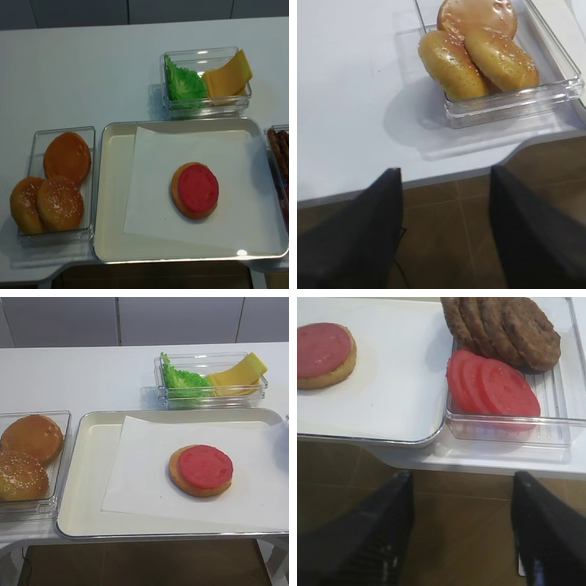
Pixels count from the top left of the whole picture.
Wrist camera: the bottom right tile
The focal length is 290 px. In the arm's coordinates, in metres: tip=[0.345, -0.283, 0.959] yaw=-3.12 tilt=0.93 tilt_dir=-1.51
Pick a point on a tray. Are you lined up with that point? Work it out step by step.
Tray: pixel (428, 436)
Where the gripper would land if lowered straight down: (471, 552)
Error right in the picture ≈ -0.038 m
Error up in the picture ≈ 0.096 m
Picture right, in the arm's axes = (cos(yaw), sin(yaw)) = (cos(-3.12), sin(-3.12)) = (-1.000, -0.022)
Picture up, in the arm's axes = (-sin(yaw), cos(yaw)) = (0.022, -1.000)
Move = error right * picture right + error up * picture up = -0.038 * (-1.000, -0.022) + 0.096 * (0.022, -1.000) = (0.040, -0.095) m
Target = tip + move = (0.345, -0.283) + (0.040, -0.095) = (0.385, -0.378) m
Distance to move = sqrt(0.040^2 + (-0.095)^2) = 0.103 m
Lined up (within 0.02 m)? 0.103 >= 0.02, so no
